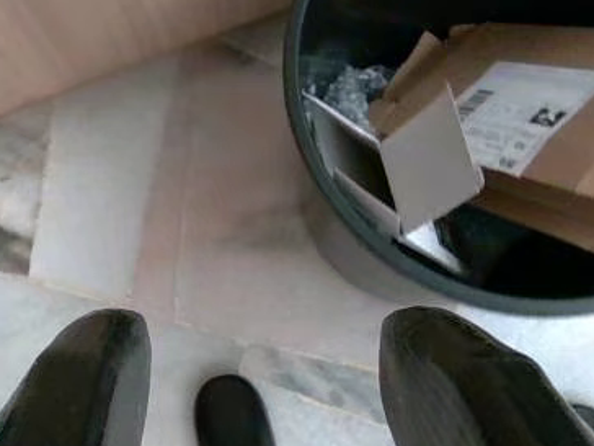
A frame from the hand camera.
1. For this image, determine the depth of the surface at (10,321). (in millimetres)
Roughly 631 mm from the viewpoint.
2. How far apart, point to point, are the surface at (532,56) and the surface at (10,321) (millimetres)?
roughly 519 mm
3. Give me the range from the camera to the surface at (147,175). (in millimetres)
About 664 mm from the camera.
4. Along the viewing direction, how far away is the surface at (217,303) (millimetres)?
643 mm from the camera.
